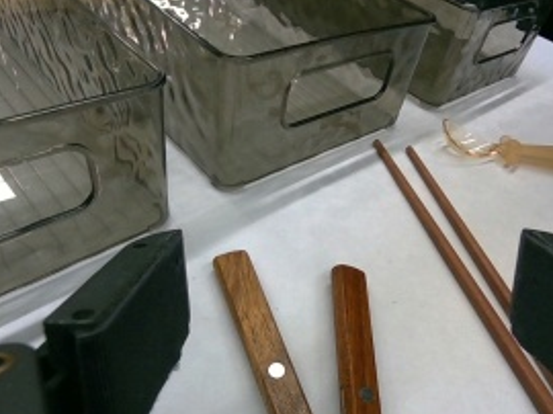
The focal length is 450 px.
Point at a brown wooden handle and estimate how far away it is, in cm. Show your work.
Pixel: (355, 353)
Edges: (338, 368), (376, 365)
Size in the image = √((376 − 338)² + (368 − 365)²) = 38 px
Actual size ≈ 1.5 cm
Distance = focal length × actual size ÷ size in the image = 450 × 1.5 ÷ 38 = 17.8 cm
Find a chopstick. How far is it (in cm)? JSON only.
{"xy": [525, 374], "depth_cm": 18.7}
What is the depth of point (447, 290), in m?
0.217
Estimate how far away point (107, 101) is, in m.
0.151
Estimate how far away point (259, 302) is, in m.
0.181
